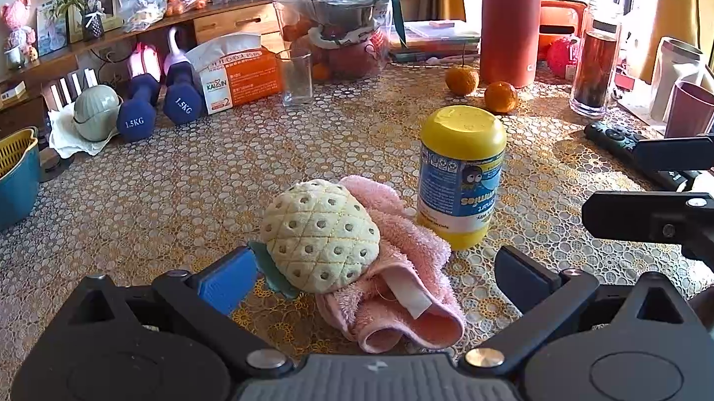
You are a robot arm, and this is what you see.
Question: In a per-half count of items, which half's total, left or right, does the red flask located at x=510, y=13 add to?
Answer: Right.

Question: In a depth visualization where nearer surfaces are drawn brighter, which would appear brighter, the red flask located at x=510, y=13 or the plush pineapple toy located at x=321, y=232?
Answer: The plush pineapple toy.

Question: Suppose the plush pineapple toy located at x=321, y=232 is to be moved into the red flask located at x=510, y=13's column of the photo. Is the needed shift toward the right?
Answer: Yes.

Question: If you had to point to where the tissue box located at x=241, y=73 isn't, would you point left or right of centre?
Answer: Right.

